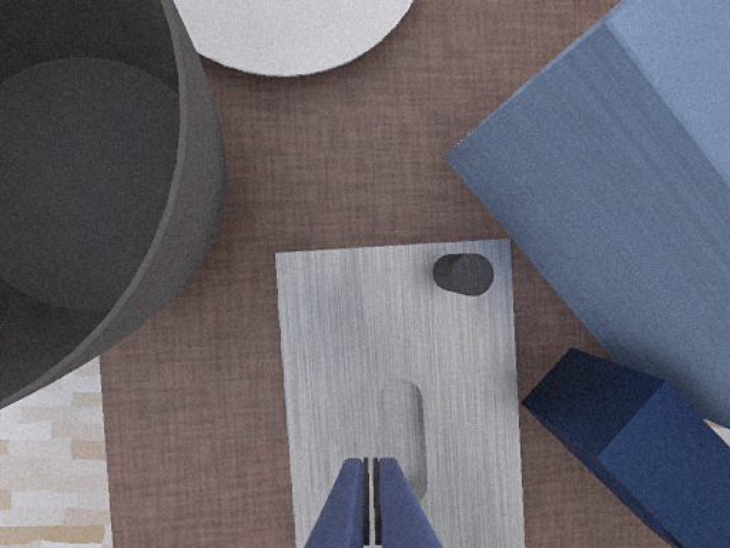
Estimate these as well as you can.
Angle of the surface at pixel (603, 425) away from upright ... 0°
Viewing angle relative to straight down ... 6°
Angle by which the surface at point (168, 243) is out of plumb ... 1°
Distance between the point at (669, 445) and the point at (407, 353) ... 4.6 in
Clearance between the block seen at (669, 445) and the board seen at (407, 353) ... 0.3 in
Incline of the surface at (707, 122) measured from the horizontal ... 0°
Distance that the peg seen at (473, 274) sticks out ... 1.3 in
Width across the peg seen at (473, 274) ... 0.8 in
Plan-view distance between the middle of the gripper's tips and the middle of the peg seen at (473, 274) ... 2.9 in
